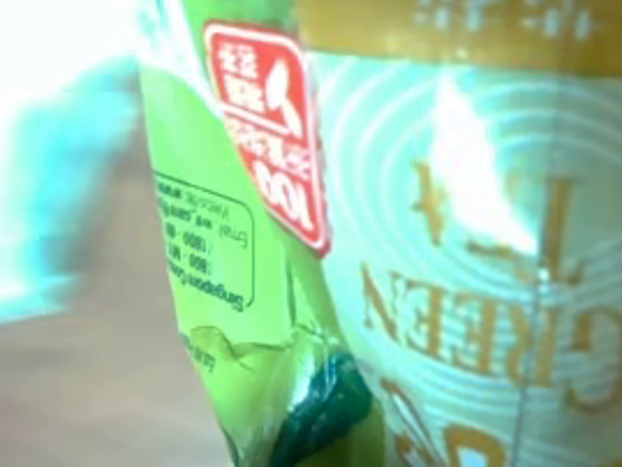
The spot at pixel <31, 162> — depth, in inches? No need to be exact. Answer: 11 inches.
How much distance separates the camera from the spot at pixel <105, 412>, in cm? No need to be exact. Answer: 31 centimeters.
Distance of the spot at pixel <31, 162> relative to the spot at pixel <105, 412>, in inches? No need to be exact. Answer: 4 inches.
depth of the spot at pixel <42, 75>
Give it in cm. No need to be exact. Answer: 28 centimeters.
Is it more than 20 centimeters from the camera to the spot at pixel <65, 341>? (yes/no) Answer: Yes.
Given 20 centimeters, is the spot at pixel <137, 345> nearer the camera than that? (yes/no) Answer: No.
